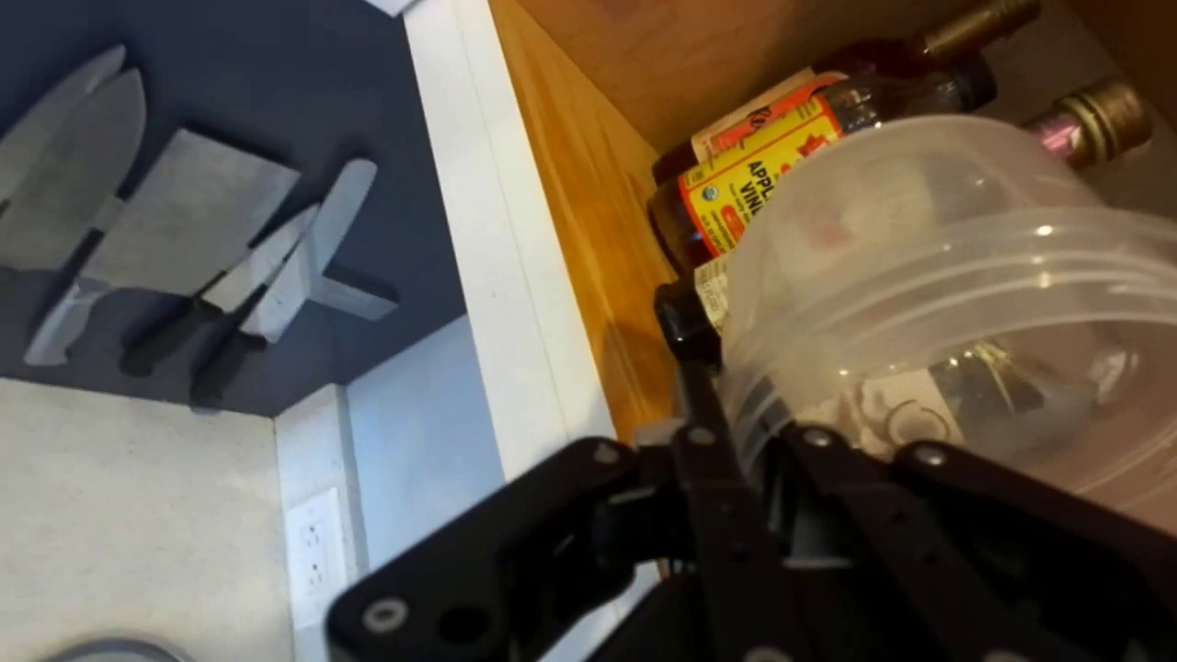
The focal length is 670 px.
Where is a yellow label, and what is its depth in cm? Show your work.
Pixel: (725, 187)
Endpoints: (693, 219), (841, 131)
Size in pixels = √((841 − 693)² + (219 − 131)²) = 172 px
True size ≈ 9.0 cm
Depth = focal length × true size ÷ size in pixels = 670 × 9.0 ÷ 172 = 35.1 cm
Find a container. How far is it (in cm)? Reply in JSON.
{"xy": [954, 297], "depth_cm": 13.3}
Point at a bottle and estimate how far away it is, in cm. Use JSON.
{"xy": [893, 58], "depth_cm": 39.5}
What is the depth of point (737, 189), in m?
0.375
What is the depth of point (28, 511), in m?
0.555
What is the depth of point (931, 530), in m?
0.094
